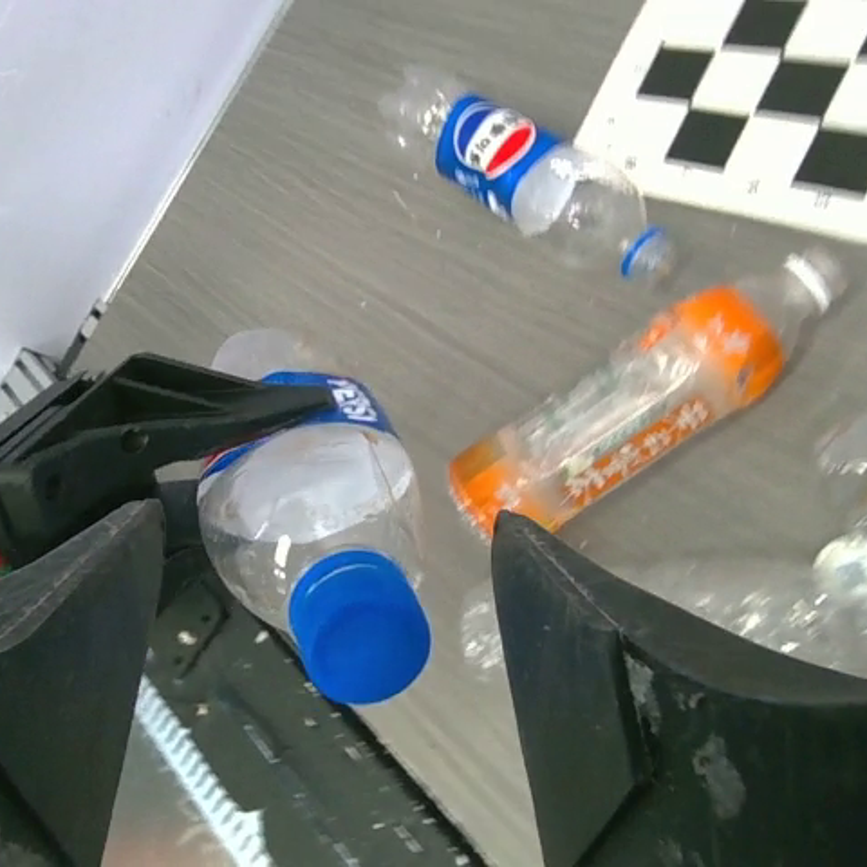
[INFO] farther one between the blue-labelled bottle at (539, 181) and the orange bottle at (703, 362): blue-labelled bottle
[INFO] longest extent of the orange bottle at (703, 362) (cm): 21.5
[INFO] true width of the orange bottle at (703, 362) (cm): 5.6
